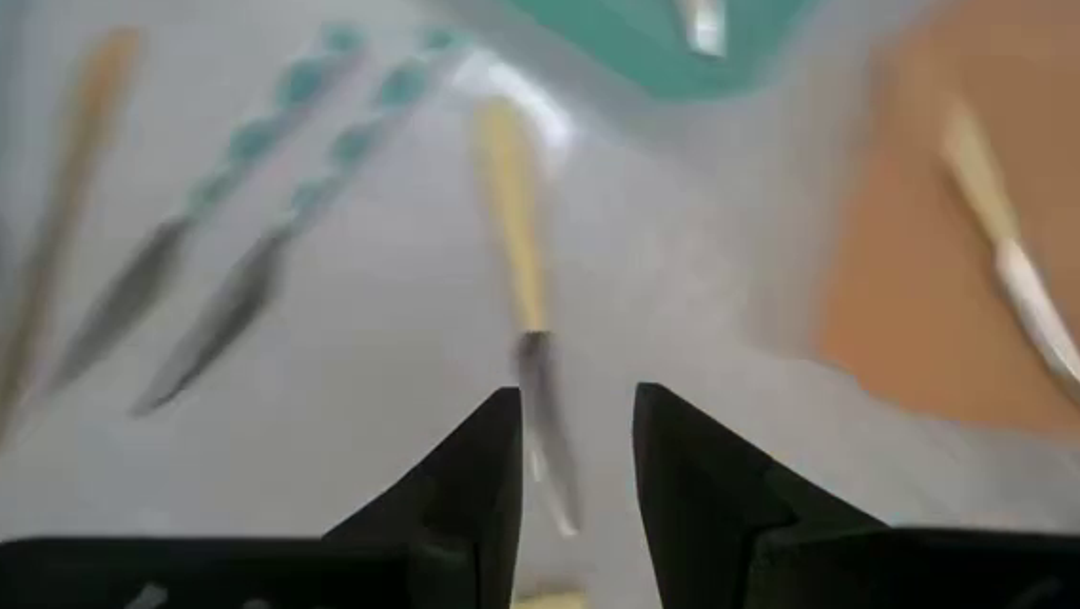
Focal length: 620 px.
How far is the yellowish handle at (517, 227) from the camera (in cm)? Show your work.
Actual span ≈ 11.4 cm
Endpoints: (498, 97), (533, 330)
Span in the image = sqrt((533 - 498)^2 + (330 - 97)^2) = 236 px
Distance = focal length * actual span / span in the image = 620 * 11.4 / 236 = 29.9 cm
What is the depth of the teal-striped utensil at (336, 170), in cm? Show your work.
Actual span ≈ 23.1 cm
Endpoints: (159, 407), (442, 29)
Span in the image = sqrt((442 - 159)^2 + (407 - 29)^2) = 472 px
Distance = focal length * actual span / span in the image = 620 * 23.1 / 472 = 30.3 cm
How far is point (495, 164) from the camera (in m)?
0.300
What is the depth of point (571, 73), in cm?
29.7
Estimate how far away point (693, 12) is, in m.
0.294
